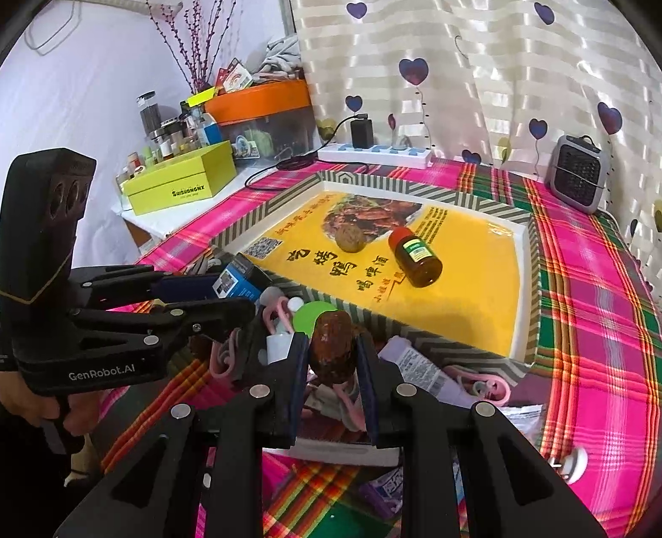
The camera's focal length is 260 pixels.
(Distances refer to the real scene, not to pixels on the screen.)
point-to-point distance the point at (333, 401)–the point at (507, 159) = 57 cm
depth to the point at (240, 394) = 7 cm
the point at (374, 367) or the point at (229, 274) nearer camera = the point at (374, 367)
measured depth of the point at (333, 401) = 15 cm
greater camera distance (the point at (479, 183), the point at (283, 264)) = the point at (479, 183)
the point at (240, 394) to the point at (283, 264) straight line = 21 cm
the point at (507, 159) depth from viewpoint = 43 cm
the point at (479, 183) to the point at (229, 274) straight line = 45 cm
